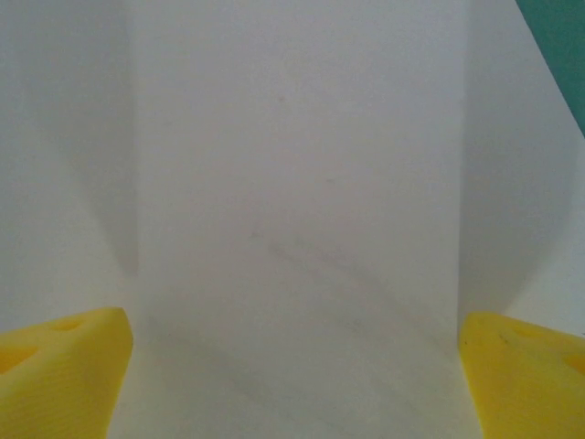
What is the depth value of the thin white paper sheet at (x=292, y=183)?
I'd say 9.8 cm.
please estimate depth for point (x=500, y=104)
About 9.5 cm.
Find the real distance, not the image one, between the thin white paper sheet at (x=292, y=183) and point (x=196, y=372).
It's about 5.8 cm.
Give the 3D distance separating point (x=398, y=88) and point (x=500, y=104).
Roughly 2.7 cm in a straight line.
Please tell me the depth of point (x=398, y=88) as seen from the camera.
Estimated at 9.7 cm.
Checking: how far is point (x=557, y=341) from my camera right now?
7.3 cm from the camera.
